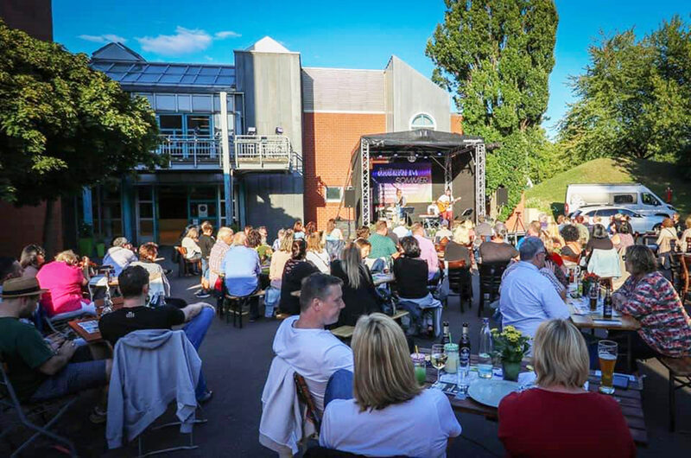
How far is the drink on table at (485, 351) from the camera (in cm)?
285.5
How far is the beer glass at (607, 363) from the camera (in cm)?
250.2
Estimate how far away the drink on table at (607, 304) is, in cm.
393.6
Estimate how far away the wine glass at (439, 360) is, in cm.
280.3
